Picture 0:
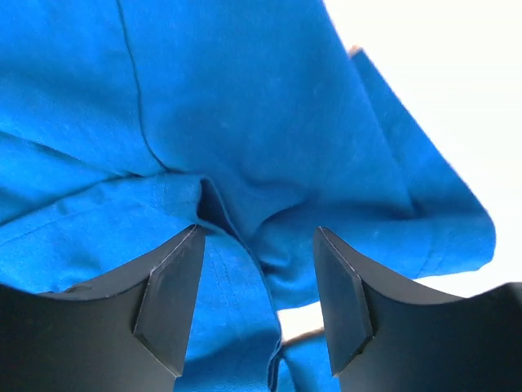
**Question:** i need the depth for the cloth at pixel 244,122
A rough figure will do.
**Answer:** Somewhere near 15 cm.

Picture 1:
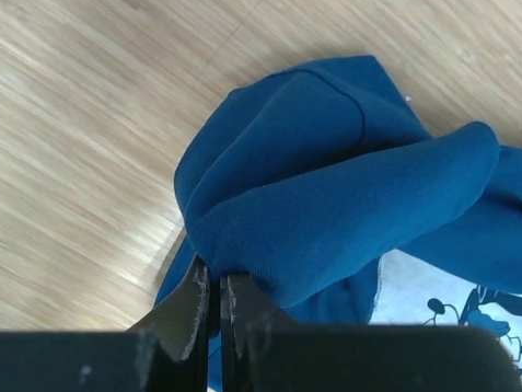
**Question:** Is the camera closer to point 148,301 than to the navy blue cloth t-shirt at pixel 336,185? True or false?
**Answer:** False

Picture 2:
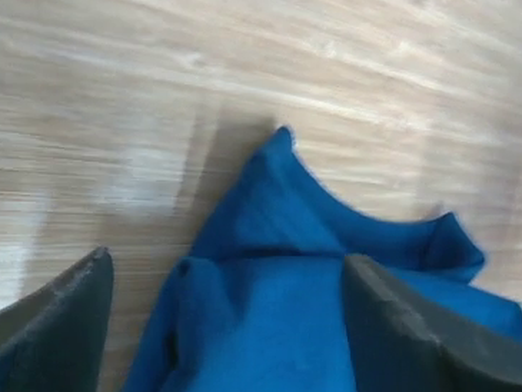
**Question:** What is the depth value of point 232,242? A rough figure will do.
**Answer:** Approximately 20 cm.

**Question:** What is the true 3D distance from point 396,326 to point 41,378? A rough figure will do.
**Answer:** It comes to 6 cm.

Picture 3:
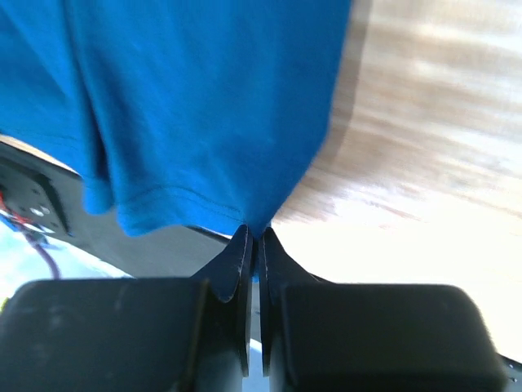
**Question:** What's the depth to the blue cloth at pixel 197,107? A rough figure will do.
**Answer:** Close to 13 cm.

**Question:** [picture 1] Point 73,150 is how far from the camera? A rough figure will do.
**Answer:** It's about 25 cm away.

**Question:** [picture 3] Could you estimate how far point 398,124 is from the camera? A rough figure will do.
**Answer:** It's roughly 11 cm from the lens.

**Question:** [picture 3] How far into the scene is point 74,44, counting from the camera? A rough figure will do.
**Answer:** Looks like 14 cm.

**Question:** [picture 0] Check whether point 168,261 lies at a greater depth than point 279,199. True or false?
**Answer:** False

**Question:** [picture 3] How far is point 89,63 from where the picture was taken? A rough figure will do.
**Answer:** That's 14 cm.

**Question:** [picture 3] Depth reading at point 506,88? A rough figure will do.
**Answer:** That's 9 cm.

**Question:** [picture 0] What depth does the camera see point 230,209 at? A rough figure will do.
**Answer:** 16 cm.

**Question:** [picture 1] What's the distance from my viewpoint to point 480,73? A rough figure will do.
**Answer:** About 28 cm from the camera.

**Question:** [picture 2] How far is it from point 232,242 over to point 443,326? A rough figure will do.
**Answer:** Close to 11 cm.

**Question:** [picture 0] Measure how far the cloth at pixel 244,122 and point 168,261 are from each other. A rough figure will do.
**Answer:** I'd say 8 cm.

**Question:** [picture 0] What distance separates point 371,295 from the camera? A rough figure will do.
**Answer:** The camera is 7 cm from point 371,295.

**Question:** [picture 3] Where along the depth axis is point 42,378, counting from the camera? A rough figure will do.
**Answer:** 3 cm from the camera.

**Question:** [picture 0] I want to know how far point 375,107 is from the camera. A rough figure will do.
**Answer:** I'd estimate 15 cm.

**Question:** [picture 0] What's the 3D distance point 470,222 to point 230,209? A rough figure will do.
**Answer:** They're about 12 cm apart.

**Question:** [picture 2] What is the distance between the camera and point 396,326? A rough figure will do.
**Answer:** Maybe 10 cm.

